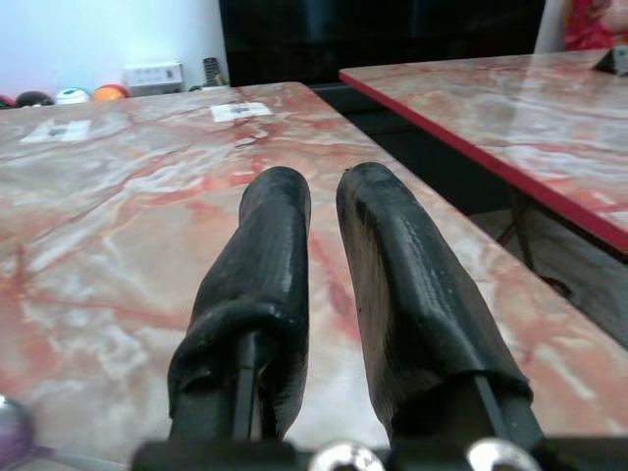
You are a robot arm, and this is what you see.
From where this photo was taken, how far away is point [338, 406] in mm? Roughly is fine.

207 millimetres

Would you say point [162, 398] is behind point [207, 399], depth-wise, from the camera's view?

yes

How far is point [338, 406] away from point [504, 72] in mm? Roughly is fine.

915 millimetres

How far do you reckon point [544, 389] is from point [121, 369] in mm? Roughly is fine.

242 millimetres

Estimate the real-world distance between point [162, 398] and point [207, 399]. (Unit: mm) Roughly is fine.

176 millimetres

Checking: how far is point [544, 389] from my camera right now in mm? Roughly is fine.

213 millimetres

